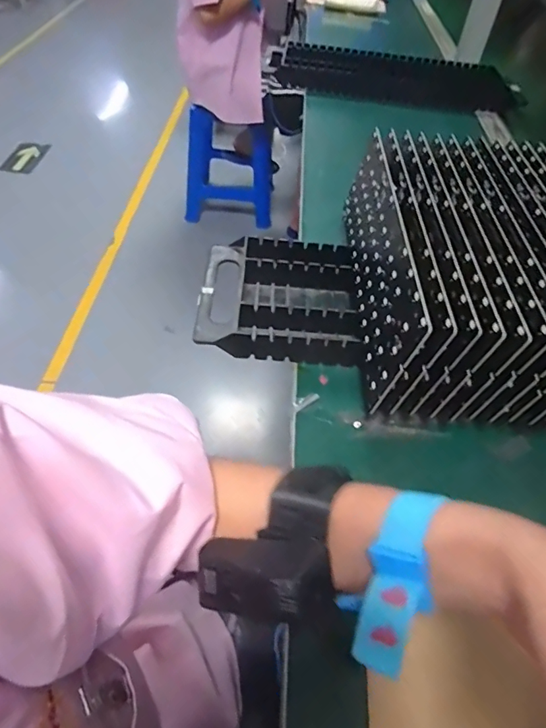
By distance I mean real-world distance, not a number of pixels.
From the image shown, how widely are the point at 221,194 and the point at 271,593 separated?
5.551 feet

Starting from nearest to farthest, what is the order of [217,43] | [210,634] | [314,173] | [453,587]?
[453,587]
[210,634]
[314,173]
[217,43]

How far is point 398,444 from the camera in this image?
14.24 inches

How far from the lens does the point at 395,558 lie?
0.198m

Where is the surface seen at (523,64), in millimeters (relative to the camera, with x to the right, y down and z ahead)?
(1187, -1421, 2190)

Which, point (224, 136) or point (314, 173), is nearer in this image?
point (314, 173)

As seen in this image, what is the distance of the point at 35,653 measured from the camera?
6.29 inches

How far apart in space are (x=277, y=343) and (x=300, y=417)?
6.6 cm

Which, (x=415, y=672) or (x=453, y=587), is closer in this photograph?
(x=453, y=587)

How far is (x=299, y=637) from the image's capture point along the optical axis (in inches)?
10.45

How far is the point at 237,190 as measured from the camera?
1792 mm

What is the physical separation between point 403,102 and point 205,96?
89.3 cm

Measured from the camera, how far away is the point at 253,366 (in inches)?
51.20

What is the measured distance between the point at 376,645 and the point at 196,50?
1.613m

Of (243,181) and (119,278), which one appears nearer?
(119,278)

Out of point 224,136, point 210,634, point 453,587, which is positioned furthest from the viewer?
point 224,136

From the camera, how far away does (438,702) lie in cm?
25.6

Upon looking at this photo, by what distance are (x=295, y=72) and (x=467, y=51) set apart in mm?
379

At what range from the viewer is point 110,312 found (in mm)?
1441

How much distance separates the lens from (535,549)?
0.566 ft

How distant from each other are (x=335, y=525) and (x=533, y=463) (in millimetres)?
216

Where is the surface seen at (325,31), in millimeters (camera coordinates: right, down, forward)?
(140, -884, 1229)

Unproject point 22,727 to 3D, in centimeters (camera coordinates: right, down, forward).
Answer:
(-9.7, 14.0, 17.8)
